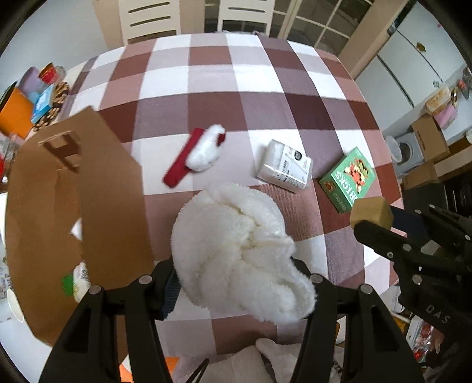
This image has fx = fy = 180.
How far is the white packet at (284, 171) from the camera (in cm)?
25.5
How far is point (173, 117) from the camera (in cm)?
27.3
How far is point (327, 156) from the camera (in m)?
0.292
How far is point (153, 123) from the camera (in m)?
0.265
